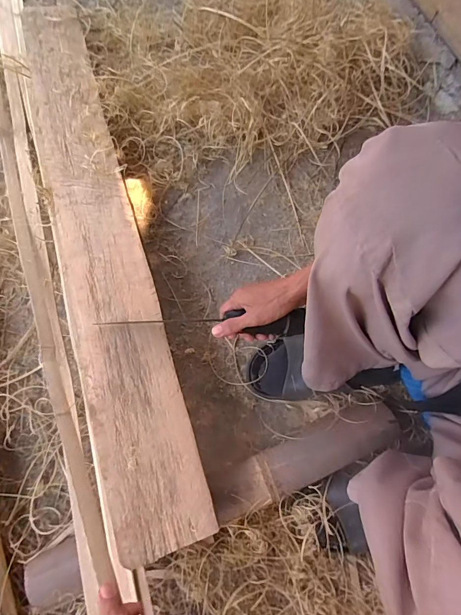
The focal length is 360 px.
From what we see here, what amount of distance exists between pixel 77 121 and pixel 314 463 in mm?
717

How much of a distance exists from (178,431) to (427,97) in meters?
0.825

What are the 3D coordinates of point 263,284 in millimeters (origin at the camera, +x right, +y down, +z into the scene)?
(46, -31, 505)

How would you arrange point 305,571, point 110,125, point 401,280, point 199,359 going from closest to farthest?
point 401,280 → point 305,571 → point 199,359 → point 110,125

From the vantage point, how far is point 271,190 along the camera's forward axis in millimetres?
750

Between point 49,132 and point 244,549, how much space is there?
0.772 m

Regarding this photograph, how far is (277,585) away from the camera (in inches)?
20.04

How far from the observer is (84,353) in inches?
20.67

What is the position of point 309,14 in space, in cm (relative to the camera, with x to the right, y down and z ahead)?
(16.1, -59.3, 74.4)

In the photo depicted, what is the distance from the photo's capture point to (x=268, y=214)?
0.731 m

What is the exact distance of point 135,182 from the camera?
72.4 centimetres

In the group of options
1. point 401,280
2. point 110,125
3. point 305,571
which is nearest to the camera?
point 401,280

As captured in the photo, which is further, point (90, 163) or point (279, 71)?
point (279, 71)

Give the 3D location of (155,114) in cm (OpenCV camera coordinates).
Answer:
(-15.2, -39.0, 74.1)

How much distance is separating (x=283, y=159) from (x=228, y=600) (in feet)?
2.503

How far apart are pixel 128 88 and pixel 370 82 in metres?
0.493

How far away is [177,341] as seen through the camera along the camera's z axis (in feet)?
2.099

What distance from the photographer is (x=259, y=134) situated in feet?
2.540

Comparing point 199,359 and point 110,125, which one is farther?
point 110,125

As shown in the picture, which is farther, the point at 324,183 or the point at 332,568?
the point at 324,183

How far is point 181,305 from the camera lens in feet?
2.177

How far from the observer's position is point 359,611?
1.605ft

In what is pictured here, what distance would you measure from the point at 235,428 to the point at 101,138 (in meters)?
0.567
